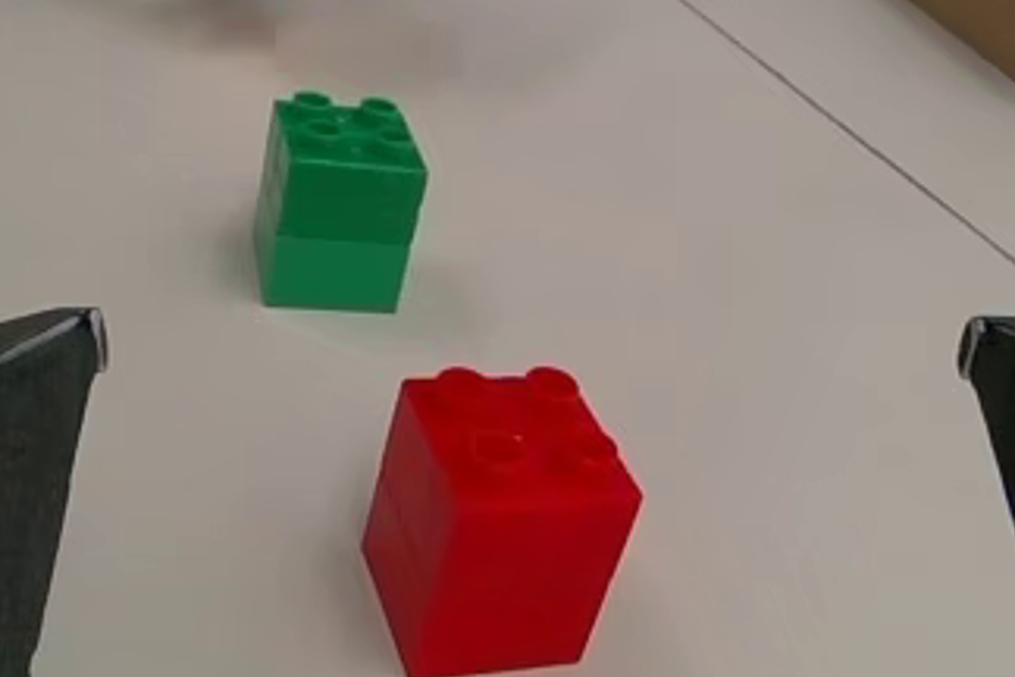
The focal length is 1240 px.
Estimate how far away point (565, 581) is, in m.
0.191
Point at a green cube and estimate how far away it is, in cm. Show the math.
Position in the image: (346, 177)
Endpoints: (331, 308), (350, 108)
Size in the image = sqrt((350 - 331)^2 + (308 - 108)^2) = 201 px
Actual size ≈ 4.6 cm
Distance from the camera = focal length * actual size / size in the image = 1240 * 4.6 / 201 = 28.4 cm
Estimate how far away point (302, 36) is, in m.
0.409
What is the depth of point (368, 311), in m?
0.280
